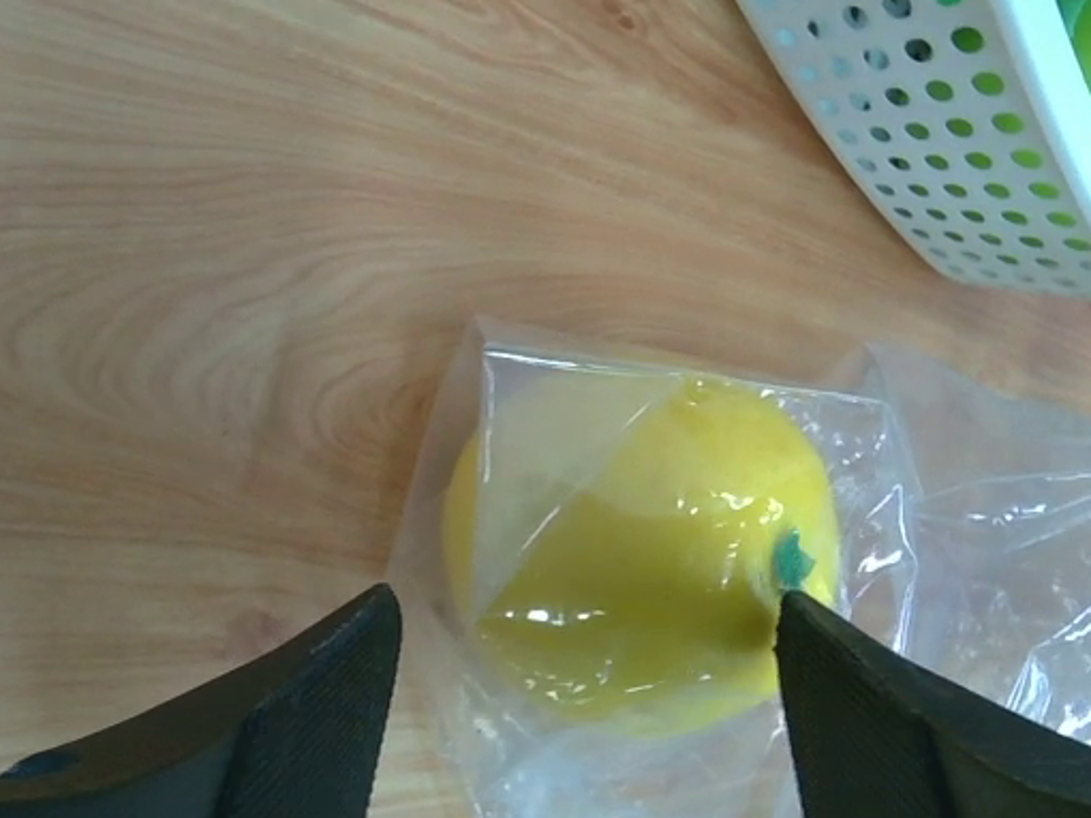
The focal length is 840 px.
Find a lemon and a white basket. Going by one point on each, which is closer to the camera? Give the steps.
Lemon: pixel (632, 542), depth: about 14.5 cm
White basket: pixel (955, 108), depth: about 18.6 cm
Compare the depths: 14.5 < 18.6
Closer: lemon
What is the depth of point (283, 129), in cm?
15.9
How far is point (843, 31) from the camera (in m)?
0.189
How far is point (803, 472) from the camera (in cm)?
15.9
